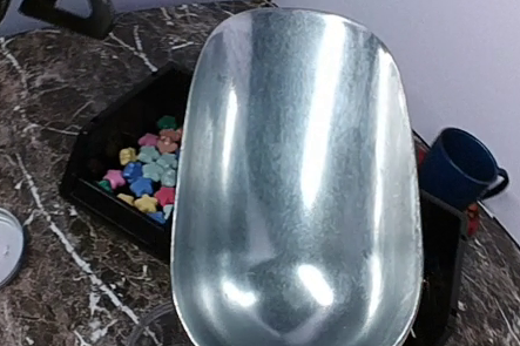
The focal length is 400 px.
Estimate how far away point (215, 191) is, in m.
0.104
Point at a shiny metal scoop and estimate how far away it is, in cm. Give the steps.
Location: (297, 252)
Edge pixels: (173, 226), (419, 237)
Span in pixels = √((419 - 173)² + (237 - 226)²) = 246 px
Real span ≈ 6.4 cm
Distance from the camera = focal length × real span / span in pixels = 400 × 6.4 / 246 = 10.4 cm
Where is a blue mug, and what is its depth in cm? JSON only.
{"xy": [464, 153], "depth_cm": 48.1}
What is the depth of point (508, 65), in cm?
47.7
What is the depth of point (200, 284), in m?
0.096
